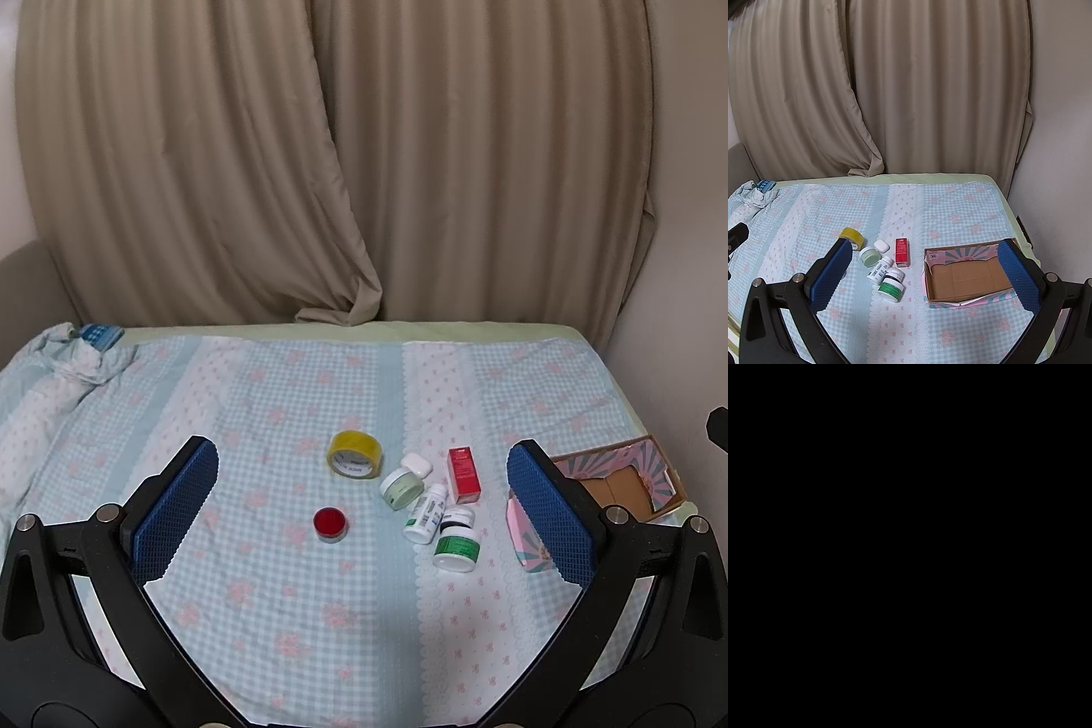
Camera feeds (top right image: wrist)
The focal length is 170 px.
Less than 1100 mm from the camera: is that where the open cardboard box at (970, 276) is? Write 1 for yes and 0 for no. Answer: 1
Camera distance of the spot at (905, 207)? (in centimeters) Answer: around 78.3 cm
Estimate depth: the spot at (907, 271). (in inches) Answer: around 21.1 in
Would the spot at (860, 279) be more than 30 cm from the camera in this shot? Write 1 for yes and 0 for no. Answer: 1
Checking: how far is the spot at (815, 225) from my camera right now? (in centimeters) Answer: around 71.9 cm
